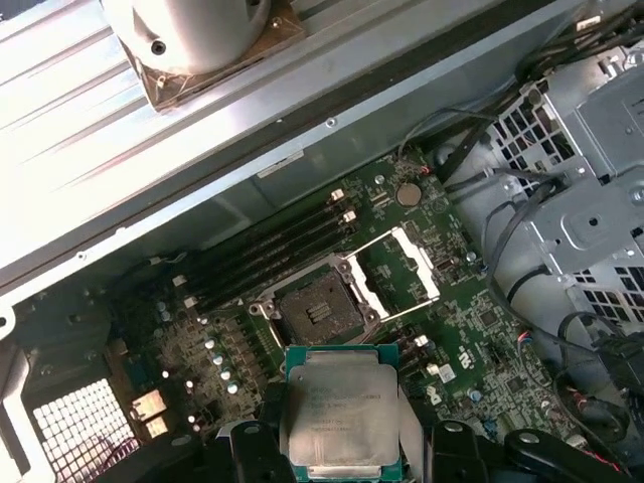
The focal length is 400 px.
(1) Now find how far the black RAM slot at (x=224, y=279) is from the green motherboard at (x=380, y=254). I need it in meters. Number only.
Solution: 0.134
